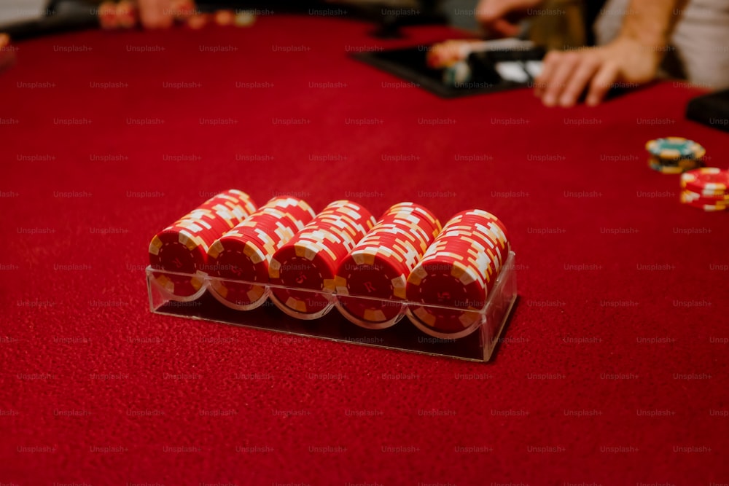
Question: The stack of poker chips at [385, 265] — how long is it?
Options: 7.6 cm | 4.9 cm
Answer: 7.6 cm

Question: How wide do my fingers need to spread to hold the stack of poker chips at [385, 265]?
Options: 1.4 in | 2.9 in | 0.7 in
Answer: 1.4 in

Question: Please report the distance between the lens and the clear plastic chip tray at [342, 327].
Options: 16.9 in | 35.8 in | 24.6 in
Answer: 24.6 in

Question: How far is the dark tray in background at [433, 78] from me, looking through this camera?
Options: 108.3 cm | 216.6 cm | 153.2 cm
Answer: 108.3 cm

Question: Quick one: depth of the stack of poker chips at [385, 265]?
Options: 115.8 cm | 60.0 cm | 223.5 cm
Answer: 60.0 cm

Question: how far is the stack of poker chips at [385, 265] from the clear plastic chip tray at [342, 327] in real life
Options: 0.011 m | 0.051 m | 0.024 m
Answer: 0.051 m

